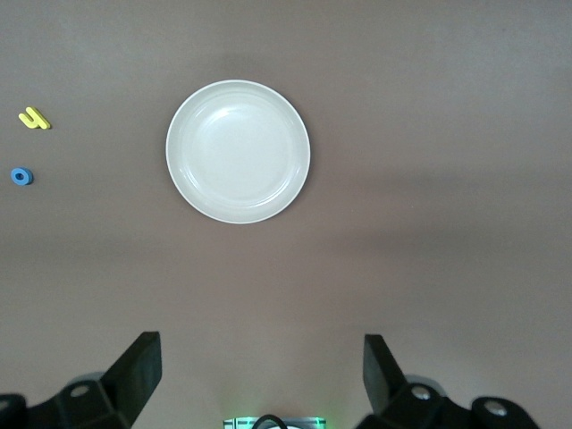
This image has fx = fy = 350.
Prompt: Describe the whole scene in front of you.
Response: A round, pale dish sits on a plain greyish-brown surface, with a small yellow letter-like piece and a small blue ring-shaped piece to its left. Two black gripper fingers reach in from the bottom corners, and part of a green-lit device shows between them at the bottom edge.

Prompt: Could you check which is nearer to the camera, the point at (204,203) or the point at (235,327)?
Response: point at (204,203)

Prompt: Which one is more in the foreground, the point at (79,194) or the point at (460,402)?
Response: point at (79,194)

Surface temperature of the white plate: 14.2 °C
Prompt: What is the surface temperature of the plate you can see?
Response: The plate's surface temperature is 14.2 °C.

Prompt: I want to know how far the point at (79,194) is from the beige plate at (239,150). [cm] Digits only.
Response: 25.1

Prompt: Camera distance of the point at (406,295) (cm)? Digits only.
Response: 58.4

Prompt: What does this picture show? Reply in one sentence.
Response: It shows a robot gripper's view of a plain surface holding a white plate and two small colourful pieces, one yellow and one blue.

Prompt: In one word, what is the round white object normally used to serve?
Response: Food

